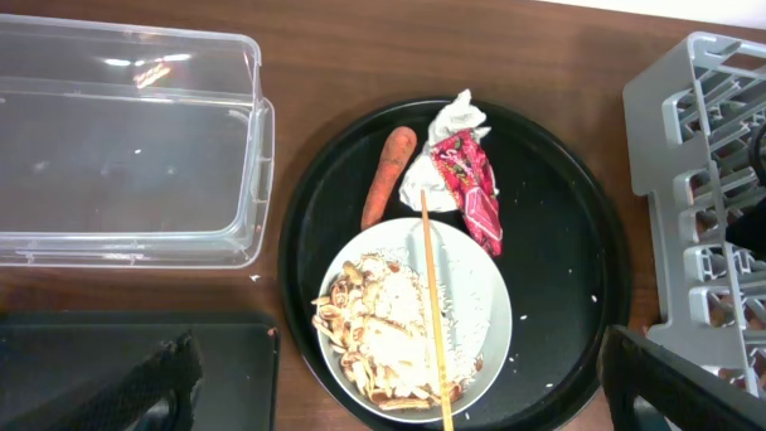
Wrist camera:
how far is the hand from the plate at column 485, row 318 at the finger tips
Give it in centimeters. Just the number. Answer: 33.4
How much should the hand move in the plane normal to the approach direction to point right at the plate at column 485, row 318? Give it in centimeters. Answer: right 8.2 and down 20.9
